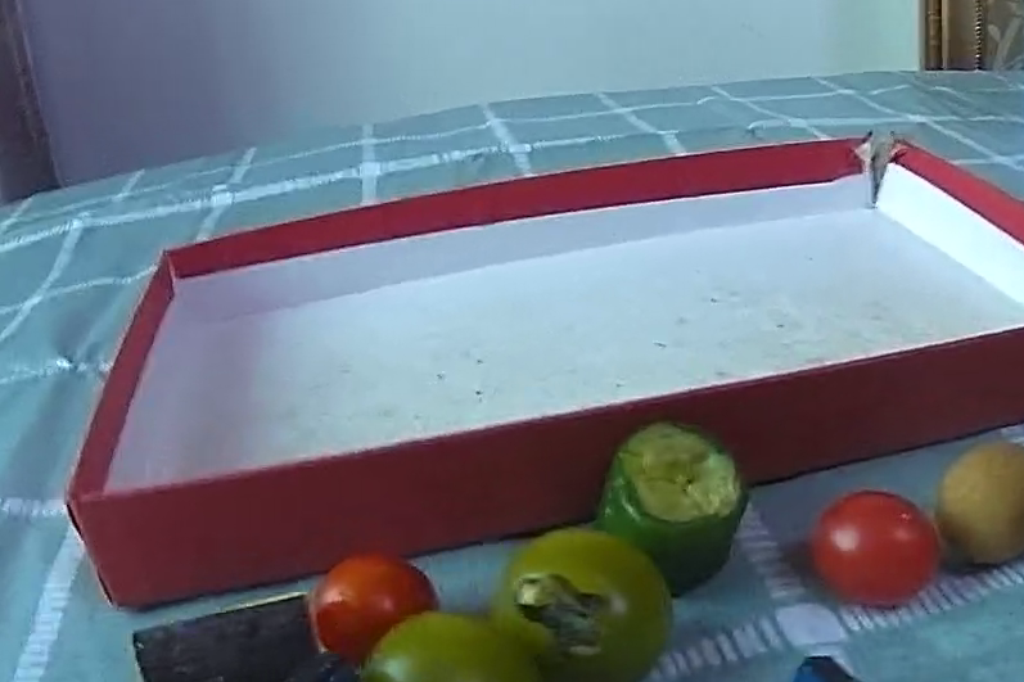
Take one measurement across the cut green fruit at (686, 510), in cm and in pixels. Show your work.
Physical span ≈ 3.3 cm
Edges: (618, 450), (730, 549)
Apparent span = √((730 - 618)² + (549 - 450)²) = 149 px
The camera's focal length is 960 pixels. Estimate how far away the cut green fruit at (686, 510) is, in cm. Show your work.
Distance = focal length × physical span / apparent span = 960 × 3.3 / 149 = 21.3 cm
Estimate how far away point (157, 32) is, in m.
1.147
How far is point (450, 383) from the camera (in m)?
0.304
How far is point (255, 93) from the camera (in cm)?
119.6
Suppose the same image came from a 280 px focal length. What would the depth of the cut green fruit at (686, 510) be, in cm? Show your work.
Distance = focal length × physical span / apparent span = 280 × 3.3 / 149 = 6.2 cm
